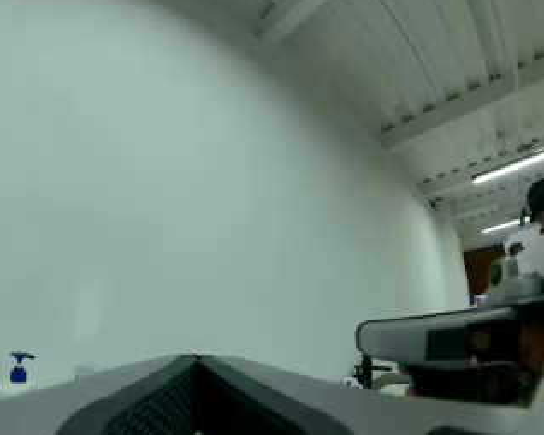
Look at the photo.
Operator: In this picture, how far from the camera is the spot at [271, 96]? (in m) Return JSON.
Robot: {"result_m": 1.339}
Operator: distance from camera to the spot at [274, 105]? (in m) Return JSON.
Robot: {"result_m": 1.334}
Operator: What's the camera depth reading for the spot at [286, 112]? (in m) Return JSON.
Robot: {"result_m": 1.399}
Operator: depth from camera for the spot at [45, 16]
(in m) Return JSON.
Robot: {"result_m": 0.535}
